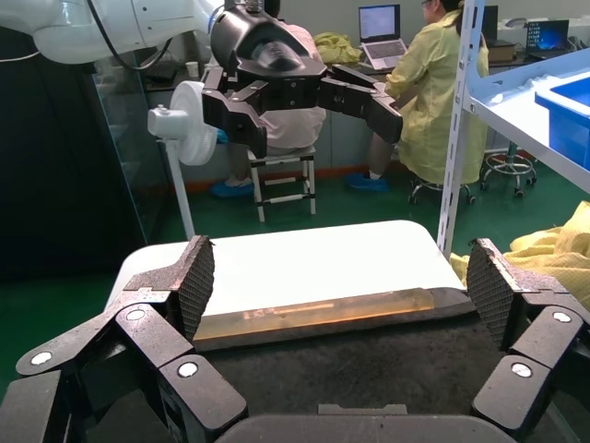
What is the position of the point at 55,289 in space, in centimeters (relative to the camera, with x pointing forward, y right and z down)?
(198.0, -113.9, 32.5)

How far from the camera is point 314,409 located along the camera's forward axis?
0.451 metres

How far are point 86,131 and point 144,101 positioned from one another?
0.772 m

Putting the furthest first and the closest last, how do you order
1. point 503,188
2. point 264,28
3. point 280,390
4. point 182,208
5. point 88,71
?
point 503,188
point 182,208
point 88,71
point 280,390
point 264,28

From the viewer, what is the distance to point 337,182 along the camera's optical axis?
2.750 metres

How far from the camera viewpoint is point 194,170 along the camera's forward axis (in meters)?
2.711

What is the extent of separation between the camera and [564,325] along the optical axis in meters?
0.093

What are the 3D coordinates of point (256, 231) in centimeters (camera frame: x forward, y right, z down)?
(230.5, -21.3, 5.6)

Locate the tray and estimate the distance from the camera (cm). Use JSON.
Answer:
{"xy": [332, 268], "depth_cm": 70.6}

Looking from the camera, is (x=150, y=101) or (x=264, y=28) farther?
(x=150, y=101)

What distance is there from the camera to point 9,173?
5.472ft

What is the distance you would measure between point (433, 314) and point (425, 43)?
5.869 ft

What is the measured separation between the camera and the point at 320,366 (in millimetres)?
499

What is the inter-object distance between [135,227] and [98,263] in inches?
10.48

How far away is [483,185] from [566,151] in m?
2.438

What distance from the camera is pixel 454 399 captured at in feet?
1.477

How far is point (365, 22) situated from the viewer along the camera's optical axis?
2.568 metres

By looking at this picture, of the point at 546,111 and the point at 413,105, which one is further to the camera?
the point at 413,105
